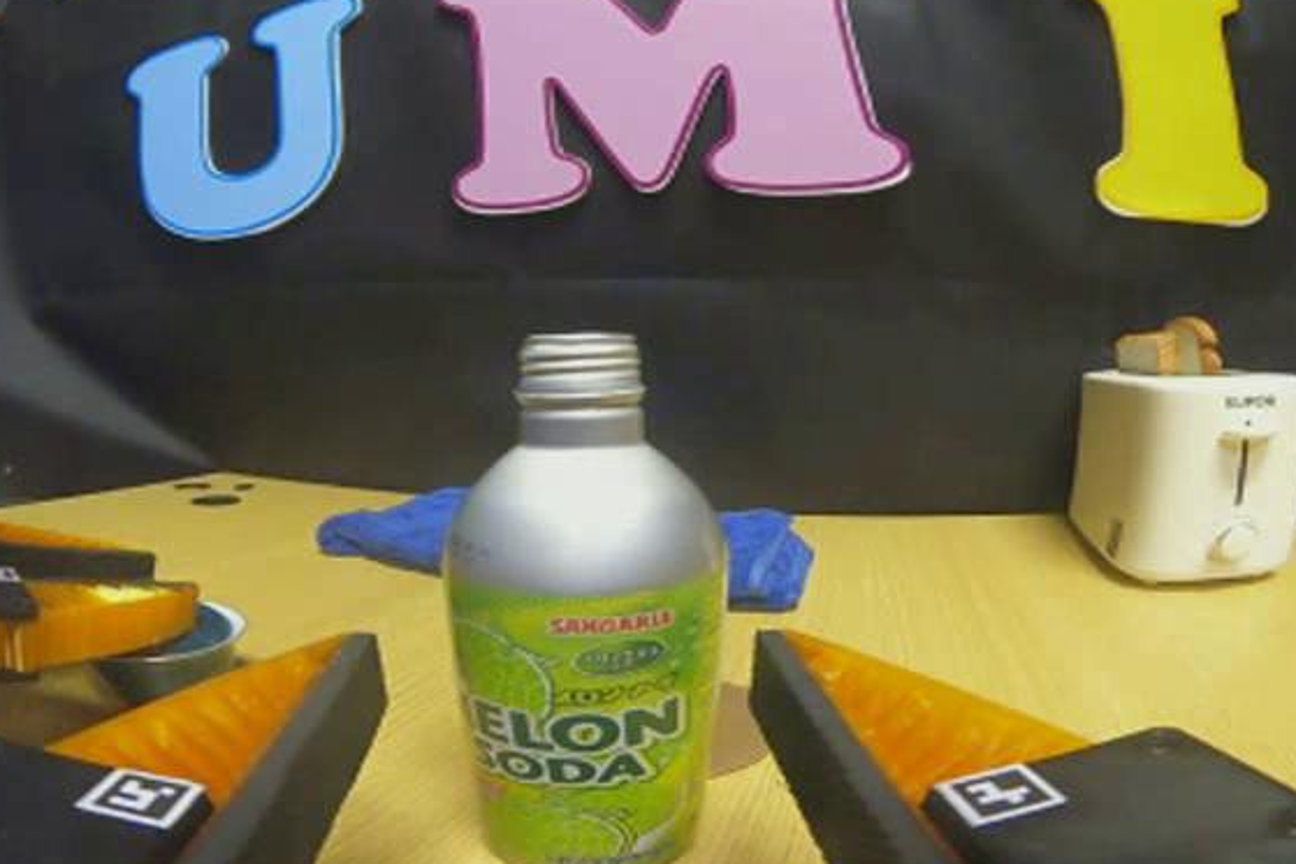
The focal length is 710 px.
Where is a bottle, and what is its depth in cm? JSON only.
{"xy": [590, 545], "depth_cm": 15.3}
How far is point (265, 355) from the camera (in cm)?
73.3
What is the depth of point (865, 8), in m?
0.462
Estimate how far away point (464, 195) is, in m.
0.621
